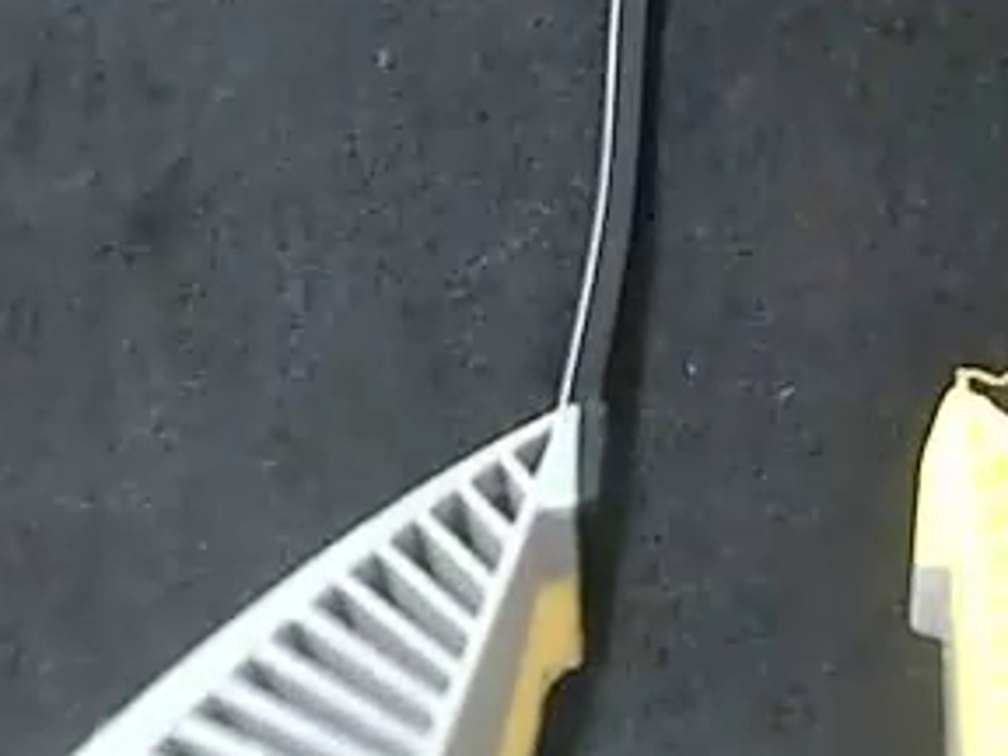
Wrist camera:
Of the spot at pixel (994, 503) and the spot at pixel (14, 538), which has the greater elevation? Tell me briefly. It's the spot at pixel (994, 503).
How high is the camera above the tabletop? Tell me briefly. The camera is at 161 millimetres.
